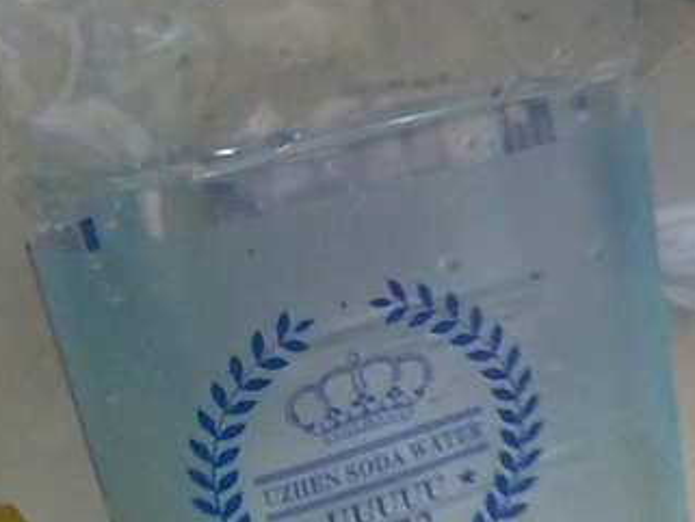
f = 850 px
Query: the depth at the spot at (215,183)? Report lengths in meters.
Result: about 0.065 m
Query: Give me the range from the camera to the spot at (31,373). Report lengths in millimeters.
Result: about 114 mm
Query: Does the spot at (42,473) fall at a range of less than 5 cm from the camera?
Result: no
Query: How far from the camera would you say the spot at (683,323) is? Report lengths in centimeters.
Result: about 13.9 cm
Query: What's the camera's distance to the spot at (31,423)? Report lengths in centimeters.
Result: about 11.6 cm
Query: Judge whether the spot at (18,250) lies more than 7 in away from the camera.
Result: no
